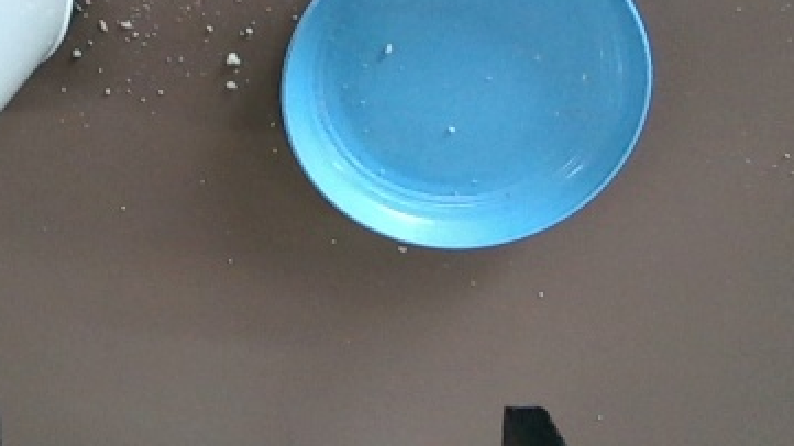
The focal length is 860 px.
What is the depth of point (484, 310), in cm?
55.7
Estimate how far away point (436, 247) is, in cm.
50.3
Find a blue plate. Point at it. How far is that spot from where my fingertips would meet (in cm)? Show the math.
Where the fingertips would meet: pixel (255, 425), depth ≈ 16.4 cm
Blue plate: pixel (469, 67), depth ≈ 47.2 cm
Forward = object depth − fingertip depth = 47.2 − 16.4 = 30.8 cm
Right of the fingertips ≈ 9.9 cm
Down from the fingertips ≈ -8.3 cm
Total distance = √(forward² + right² + down²) = √(30.8² + 9.9² + (-8.3)²) = 33.4 cm
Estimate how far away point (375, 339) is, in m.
0.571
